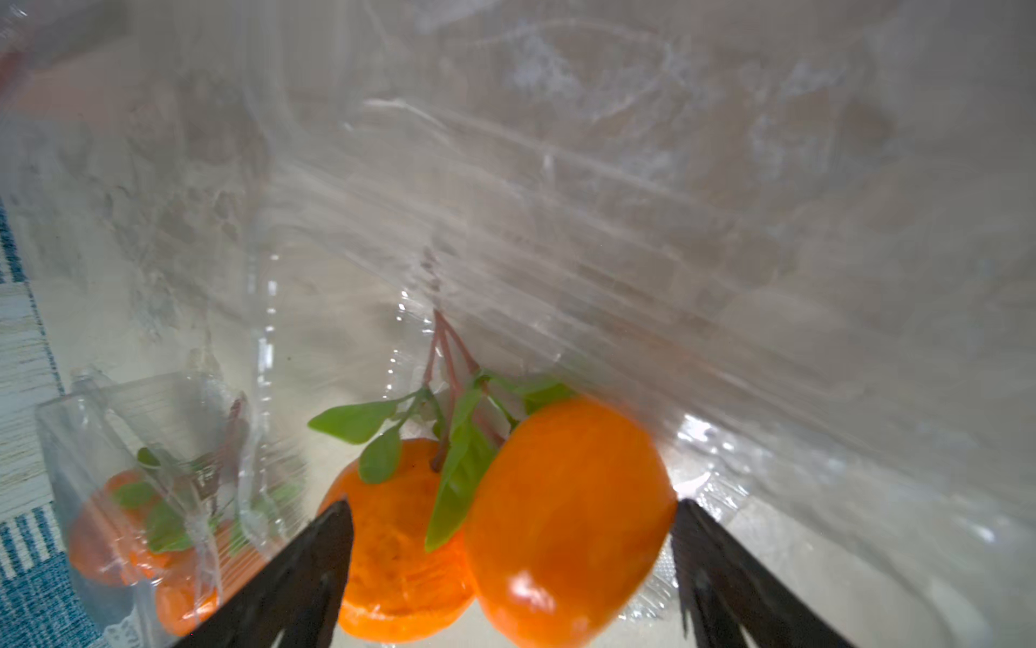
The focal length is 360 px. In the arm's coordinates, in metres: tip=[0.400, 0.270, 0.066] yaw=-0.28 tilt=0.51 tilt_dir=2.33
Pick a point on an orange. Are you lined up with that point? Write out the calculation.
Orange: at (573, 509)
Spot straight below the gripper: (513, 529)
Error right in the picture ≈ 0.015 m
Error up in the picture ≈ 0.010 m
Picture right, in the arm's axes = (cos(yaw), sin(yaw)) = (cos(-0.28), sin(-0.28)) = (0.961, -0.276)
Picture up, in the arm's axes = (-sin(yaw), cos(yaw)) = (0.276, 0.961)
Move = error right × picture right + error up × picture up = 0.015 × (0.961, -0.276) + 0.010 × (0.276, 0.961) = (0.017, 0.005) m
New position = tip + move = (0.400, 0.270) + (0.017, 0.005) = (0.417, 0.275) m
Length of the move = √(0.017² + 0.005²) = 0.018 m
Lined up (within 0.02 m)? 0.018 < 0.02, so yes
